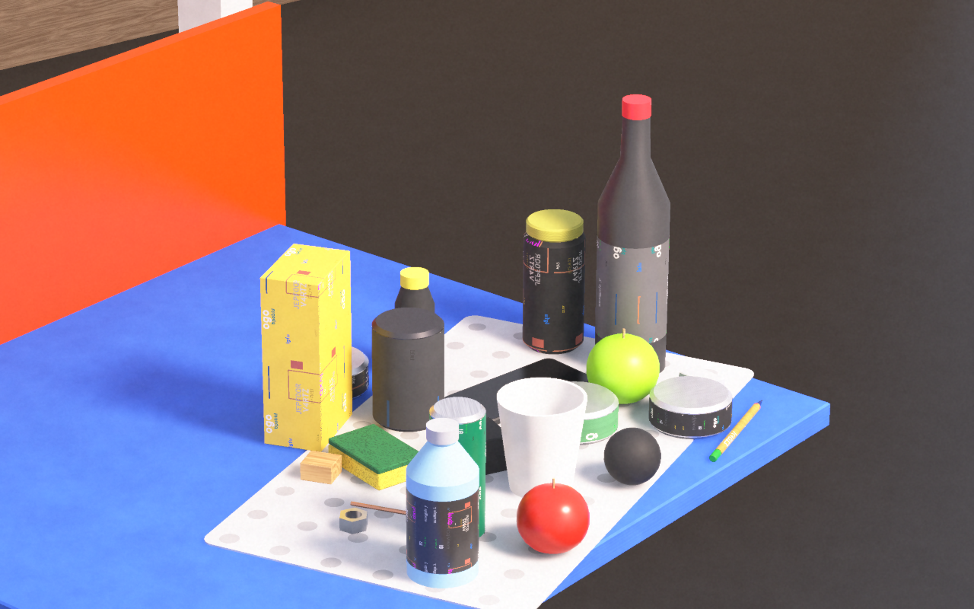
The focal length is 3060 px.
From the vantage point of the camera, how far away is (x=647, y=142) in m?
3.165

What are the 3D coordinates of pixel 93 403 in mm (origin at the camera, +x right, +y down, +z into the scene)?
(-410, 103, 3187)

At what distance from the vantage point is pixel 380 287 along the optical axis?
346.9 cm

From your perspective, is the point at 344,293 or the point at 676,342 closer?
the point at 344,293

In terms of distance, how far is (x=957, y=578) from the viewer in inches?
179.18

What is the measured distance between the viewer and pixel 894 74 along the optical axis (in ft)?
21.686

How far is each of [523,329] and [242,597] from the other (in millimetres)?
614

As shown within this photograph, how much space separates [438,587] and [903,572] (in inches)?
73.64

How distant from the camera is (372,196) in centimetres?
594.6

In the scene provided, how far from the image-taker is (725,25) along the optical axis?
271.90 inches

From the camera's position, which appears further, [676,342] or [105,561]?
[676,342]

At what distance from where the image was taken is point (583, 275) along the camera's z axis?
3280 millimetres

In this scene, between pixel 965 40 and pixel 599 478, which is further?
pixel 965 40

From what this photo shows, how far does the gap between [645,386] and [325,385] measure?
33.9 cm

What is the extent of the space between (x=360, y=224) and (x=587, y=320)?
0.609 meters

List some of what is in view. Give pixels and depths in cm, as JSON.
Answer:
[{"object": "block", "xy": [320, 467], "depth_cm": 301.2}, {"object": "can", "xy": [406, 367], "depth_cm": 309.1}]

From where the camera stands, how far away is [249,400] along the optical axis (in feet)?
10.489

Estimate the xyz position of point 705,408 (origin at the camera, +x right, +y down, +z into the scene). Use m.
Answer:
(0.221, 0.105, 3.100)
